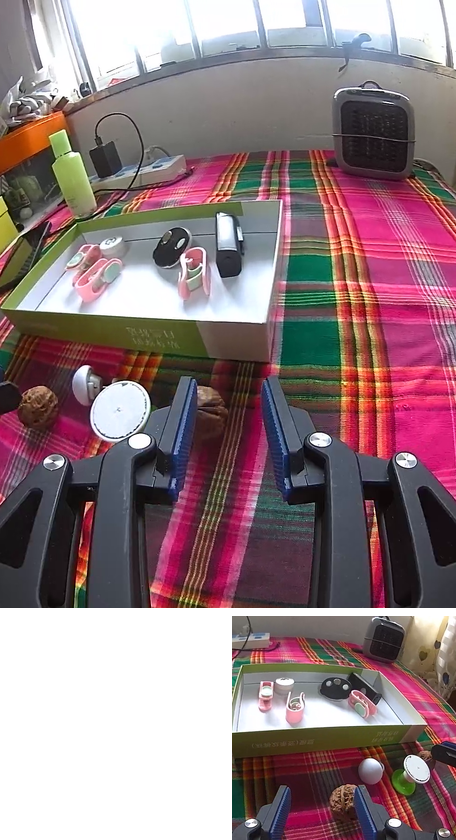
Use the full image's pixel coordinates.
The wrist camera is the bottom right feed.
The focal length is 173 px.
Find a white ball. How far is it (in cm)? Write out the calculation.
Pixel: (370, 771)
Opposite edges: (358, 766), (382, 776)
Apparent span = √((382 − 358)² + (776 − 766)²) = 26 px
Real span ≈ 2.5 cm
Distance from the camera = focal length × real span ÷ apparent span = 173 × 2.5 ÷ 26 = 16.6 cm
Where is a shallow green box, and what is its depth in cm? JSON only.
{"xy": [316, 742], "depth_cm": 17.0}
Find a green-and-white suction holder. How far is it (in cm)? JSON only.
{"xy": [416, 770], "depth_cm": 15.3}
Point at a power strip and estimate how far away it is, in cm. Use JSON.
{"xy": [232, 642], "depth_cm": 32.6}
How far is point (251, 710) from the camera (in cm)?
20.5
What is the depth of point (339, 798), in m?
0.13
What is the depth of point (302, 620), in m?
0.49
